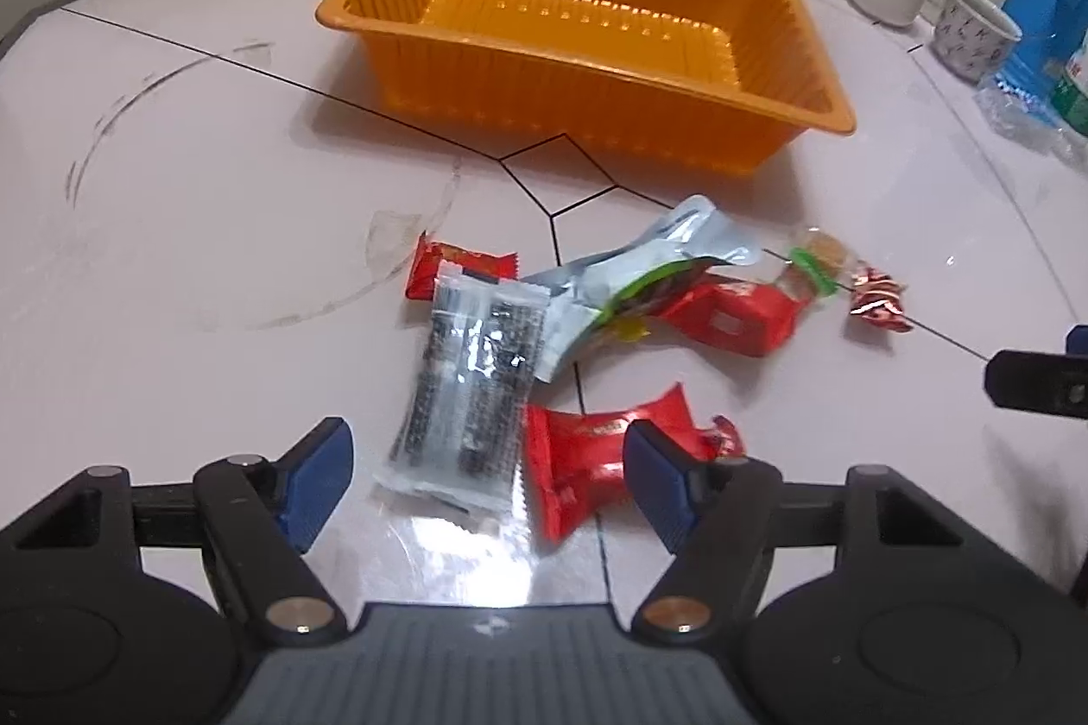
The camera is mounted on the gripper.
whats closer to the camera the orange tray or the red snack packet at 748,317
the red snack packet
What's the depth to the red snack pack at 571,453?
about 21.6 centimetres
Tell me the width of the red snack packet at 748,317 in the real world.
about 3.0 centimetres
